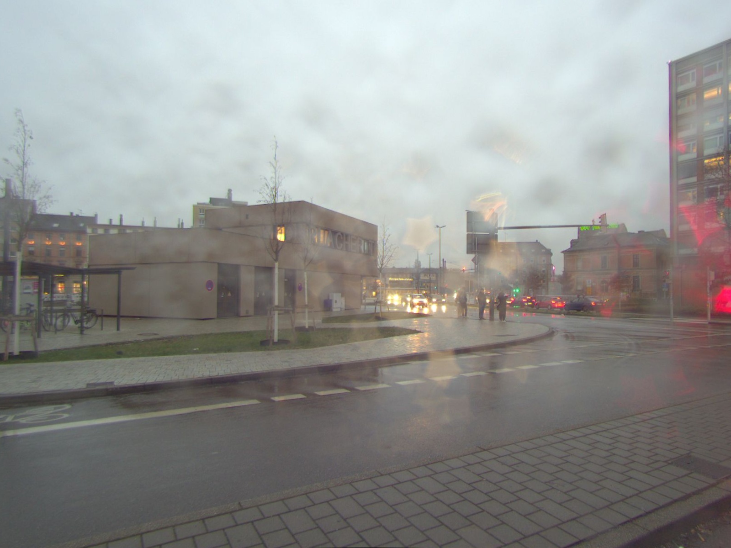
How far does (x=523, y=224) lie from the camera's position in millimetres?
26430

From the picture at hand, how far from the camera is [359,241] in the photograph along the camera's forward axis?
130 feet

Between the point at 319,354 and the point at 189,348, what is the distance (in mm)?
4112

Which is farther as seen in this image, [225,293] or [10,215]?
[225,293]

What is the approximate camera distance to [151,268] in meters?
24.5

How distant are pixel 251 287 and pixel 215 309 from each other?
3.37 meters

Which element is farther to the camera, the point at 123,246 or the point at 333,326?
the point at 123,246

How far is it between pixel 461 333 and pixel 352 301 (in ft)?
79.4

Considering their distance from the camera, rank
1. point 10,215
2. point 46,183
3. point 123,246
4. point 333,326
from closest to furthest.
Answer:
1. point 10,215
2. point 46,183
3. point 333,326
4. point 123,246

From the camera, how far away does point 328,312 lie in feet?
92.8

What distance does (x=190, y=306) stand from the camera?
2313 centimetres

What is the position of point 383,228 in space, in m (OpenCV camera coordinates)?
(1.07, -2.58, 26.33)

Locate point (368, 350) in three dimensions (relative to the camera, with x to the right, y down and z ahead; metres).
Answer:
(0.07, 1.68, 10.16)

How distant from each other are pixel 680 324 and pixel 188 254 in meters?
27.8

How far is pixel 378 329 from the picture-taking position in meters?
17.0

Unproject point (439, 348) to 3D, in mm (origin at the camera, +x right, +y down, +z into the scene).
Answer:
(1802, 1726, 10860)

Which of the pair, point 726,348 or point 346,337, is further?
point 726,348

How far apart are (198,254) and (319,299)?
1203 cm

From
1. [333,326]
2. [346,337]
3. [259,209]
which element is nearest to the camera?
[346,337]

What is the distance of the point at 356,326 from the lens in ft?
61.3

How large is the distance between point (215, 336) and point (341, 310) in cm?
1534

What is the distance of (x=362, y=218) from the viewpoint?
40365 millimetres

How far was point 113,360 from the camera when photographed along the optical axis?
9.34 m
